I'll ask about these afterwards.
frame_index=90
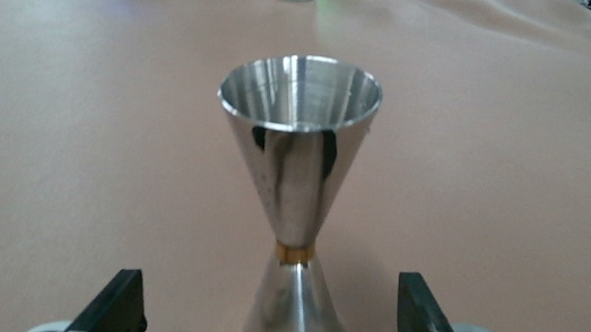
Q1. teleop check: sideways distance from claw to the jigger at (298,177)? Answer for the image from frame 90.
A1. 0.010 meters right.

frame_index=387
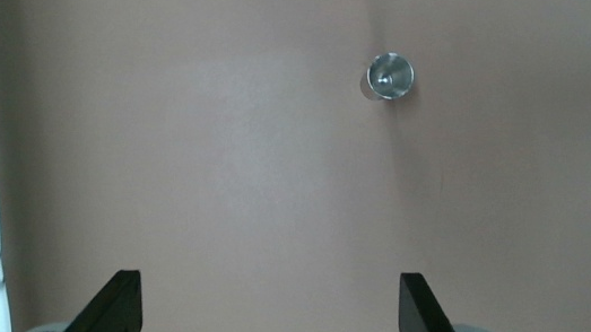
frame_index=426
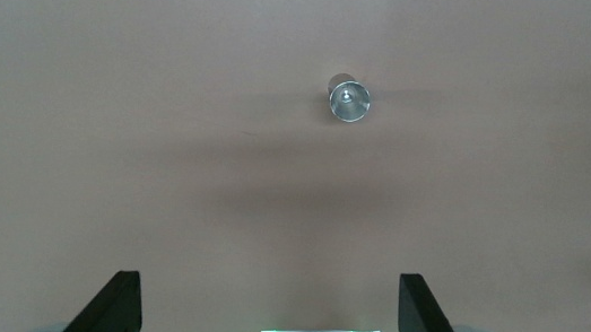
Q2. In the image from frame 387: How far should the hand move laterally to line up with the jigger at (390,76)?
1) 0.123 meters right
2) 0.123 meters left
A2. 1

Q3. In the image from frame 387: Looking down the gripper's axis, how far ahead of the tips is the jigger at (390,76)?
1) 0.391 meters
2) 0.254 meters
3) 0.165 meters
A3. 1

